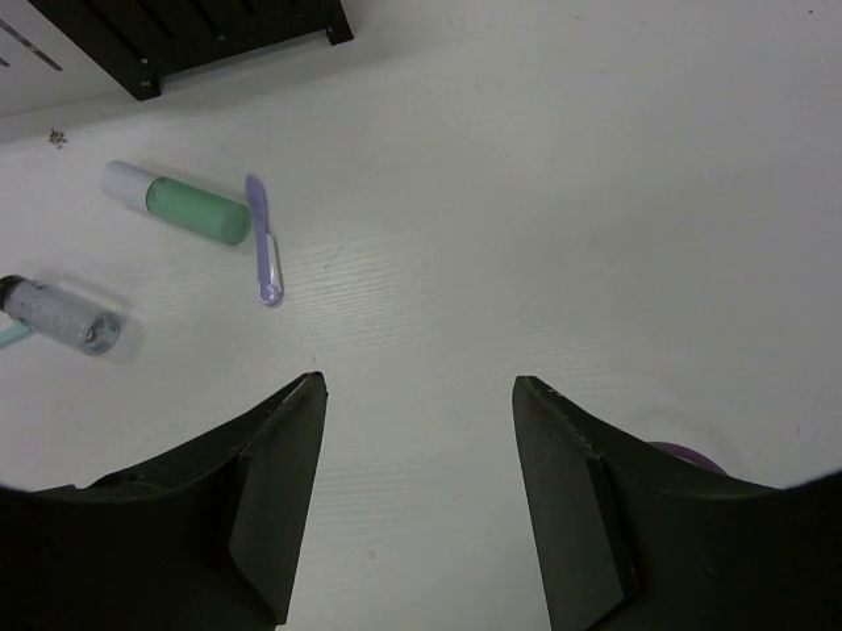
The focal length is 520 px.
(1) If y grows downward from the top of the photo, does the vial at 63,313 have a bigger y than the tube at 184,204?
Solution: yes
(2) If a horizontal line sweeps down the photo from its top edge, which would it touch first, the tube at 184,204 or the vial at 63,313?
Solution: the tube
